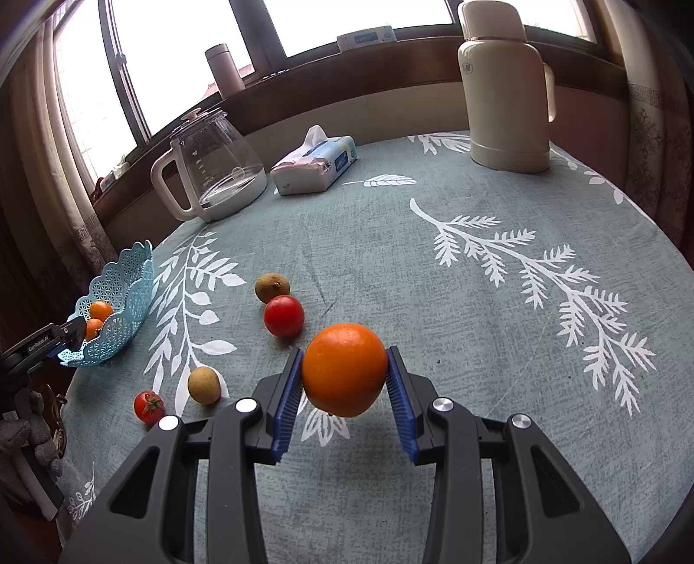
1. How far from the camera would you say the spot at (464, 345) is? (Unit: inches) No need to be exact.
6 inches
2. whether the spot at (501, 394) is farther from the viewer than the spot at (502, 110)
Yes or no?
No
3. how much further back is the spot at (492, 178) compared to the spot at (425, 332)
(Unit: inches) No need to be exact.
4 inches
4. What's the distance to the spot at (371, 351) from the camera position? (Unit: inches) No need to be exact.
4 inches
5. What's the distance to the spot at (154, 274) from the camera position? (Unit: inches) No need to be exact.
14 inches
